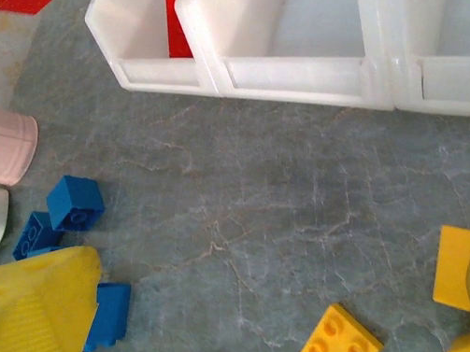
Input: If the yellow brick at pixel 459,243 were stacked directly on top of the yellow lego at pixel 338,335, which way would the yellow brick at pixel 459,243 have to shift sideways in the image: right or left? Answer in JSON.
Output: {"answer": "left"}
Input: If a sheet were pulled sideways across the picture so it covered the yellow lego at pixel 338,335 before the yellow brick at pixel 459,243, which side would it come from, left or right? Answer in JSON.
Output: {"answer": "left"}
Input: If you convert top-origin pixel y to y-up coordinates using y' = height - y, which has the smaller y', the yellow brick at pixel 459,243 or the yellow lego at pixel 338,335? Answer in JSON.
Output: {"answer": "the yellow lego"}
